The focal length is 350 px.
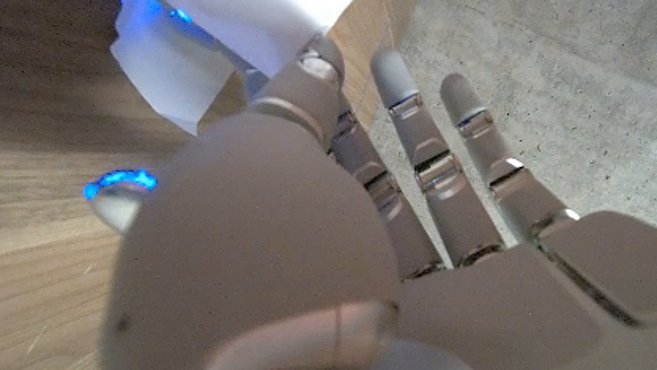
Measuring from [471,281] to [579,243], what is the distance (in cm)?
2.4

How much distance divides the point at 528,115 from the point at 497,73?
12.2 centimetres

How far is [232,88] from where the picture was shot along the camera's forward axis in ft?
0.819

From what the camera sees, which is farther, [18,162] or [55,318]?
[55,318]

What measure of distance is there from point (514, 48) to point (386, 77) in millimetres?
809

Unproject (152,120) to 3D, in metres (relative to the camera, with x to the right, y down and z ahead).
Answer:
(-0.086, -0.030, 0.195)

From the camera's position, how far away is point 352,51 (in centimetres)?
47.3

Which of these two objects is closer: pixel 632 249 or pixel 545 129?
pixel 632 249

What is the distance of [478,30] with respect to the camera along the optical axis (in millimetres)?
802

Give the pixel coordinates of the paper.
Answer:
(169, 74)

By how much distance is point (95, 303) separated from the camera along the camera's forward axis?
209mm

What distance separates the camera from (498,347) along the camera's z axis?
0.170ft

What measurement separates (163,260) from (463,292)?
1.91 inches

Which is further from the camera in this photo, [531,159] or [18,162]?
[531,159]

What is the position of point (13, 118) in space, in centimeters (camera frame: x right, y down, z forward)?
(-10.3, -2.0, 13.8)

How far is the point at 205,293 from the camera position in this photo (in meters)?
0.049

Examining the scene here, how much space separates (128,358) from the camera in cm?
4.9

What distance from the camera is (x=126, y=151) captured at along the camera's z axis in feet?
0.620
